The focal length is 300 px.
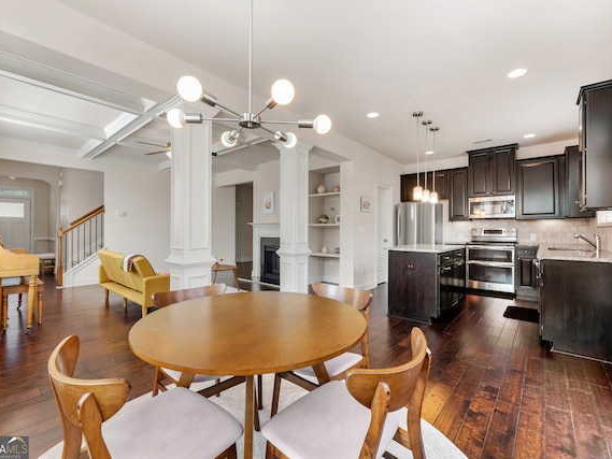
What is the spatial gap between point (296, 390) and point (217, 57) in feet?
9.43

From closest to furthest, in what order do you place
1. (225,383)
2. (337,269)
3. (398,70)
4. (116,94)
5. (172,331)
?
(172,331), (225,383), (398,70), (116,94), (337,269)

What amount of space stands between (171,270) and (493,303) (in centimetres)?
460

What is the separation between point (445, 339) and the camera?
10.2 ft

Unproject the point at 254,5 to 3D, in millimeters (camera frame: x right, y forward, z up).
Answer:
(-365, 2084, 1571)

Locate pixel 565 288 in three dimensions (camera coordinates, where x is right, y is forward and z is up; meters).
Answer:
(2.43, 2.81, -0.56)

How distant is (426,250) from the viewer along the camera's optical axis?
12.0 ft

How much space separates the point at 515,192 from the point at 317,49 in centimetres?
461

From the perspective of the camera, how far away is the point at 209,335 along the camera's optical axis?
124 centimetres

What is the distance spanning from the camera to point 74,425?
0.86 metres

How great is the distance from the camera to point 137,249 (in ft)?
22.2

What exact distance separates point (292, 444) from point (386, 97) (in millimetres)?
3517

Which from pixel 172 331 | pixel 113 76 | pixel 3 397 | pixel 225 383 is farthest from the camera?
pixel 113 76

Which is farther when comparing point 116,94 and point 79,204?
point 79,204

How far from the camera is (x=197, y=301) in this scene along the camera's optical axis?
1.82 metres

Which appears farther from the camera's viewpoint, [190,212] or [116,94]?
[116,94]

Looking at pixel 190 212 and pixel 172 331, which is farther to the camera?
pixel 190 212

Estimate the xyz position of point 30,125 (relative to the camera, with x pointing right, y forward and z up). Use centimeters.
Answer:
(-412, 441, 156)

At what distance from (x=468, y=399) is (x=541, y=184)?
4.63 metres

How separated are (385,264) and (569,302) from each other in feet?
12.2

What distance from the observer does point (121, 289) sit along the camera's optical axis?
410 centimetres

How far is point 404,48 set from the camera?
256 cm

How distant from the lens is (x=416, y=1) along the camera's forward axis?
6.69 feet
